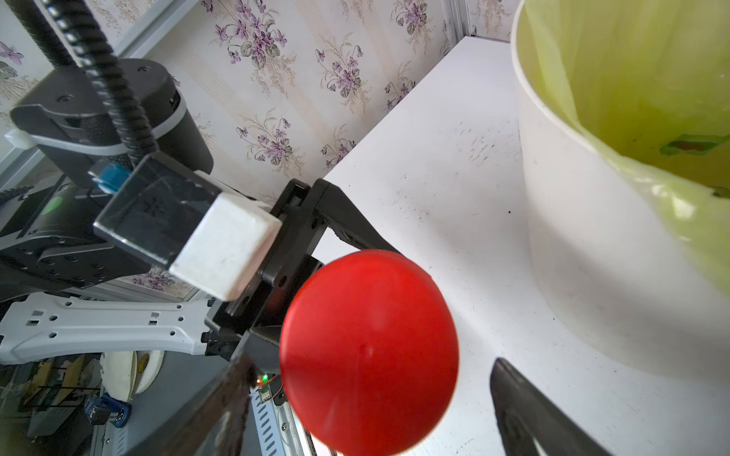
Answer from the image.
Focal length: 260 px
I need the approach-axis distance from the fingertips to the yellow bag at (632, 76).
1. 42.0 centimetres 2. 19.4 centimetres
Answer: 2. 19.4 centimetres
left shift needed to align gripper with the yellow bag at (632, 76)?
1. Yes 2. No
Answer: 2. No
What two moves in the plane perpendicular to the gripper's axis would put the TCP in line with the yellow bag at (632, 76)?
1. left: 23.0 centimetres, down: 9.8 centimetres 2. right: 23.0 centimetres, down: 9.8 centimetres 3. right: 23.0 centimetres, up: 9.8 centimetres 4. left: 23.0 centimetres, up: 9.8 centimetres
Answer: 3. right: 23.0 centimetres, up: 9.8 centimetres
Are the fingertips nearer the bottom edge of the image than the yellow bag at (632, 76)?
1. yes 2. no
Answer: 1. yes
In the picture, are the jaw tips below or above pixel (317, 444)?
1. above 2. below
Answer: 1. above
